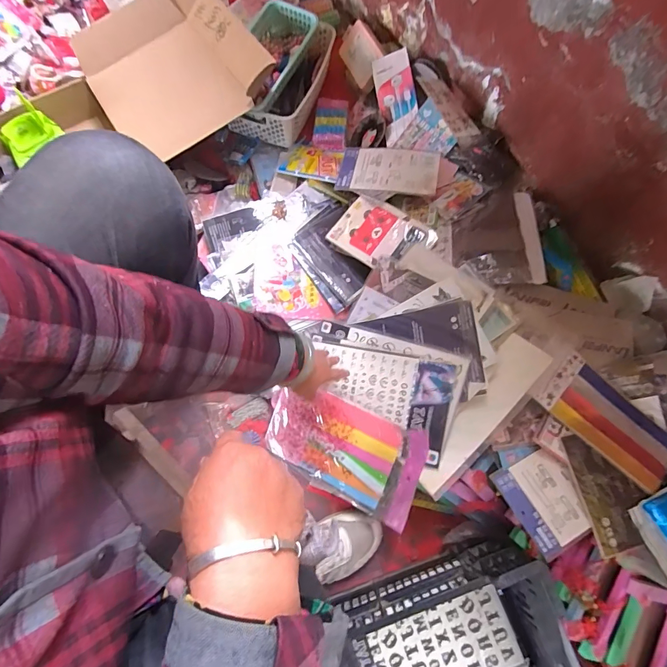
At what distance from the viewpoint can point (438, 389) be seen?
607 mm

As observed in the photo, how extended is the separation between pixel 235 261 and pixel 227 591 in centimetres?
60.4

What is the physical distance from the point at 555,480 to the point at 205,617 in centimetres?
55.0

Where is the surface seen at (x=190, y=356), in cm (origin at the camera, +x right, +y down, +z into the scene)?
(-12.0, 2.0, 32.4)

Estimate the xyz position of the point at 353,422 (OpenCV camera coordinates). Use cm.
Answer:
(3.5, 15.3, 66.1)

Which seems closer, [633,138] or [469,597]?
[633,138]

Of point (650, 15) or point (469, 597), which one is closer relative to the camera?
point (650, 15)

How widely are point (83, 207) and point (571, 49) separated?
69.0 cm

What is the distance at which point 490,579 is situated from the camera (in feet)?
1.669

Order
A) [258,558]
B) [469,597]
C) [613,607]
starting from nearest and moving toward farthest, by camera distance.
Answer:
1. [258,558]
2. [613,607]
3. [469,597]

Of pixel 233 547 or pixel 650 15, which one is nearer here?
pixel 233 547

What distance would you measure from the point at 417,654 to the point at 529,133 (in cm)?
91.7

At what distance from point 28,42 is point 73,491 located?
45.75 inches

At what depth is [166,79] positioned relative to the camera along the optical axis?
0.793 m

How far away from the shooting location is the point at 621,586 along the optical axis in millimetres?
552

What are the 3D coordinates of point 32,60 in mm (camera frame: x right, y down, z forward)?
(-702, -636, 898)

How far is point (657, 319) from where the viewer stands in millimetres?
686

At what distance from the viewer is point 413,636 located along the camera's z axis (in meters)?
0.613

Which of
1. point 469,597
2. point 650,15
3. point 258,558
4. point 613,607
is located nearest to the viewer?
point 258,558

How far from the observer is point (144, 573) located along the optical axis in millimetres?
349

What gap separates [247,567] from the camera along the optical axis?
206mm

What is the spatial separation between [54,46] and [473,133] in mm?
989

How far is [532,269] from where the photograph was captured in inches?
24.83
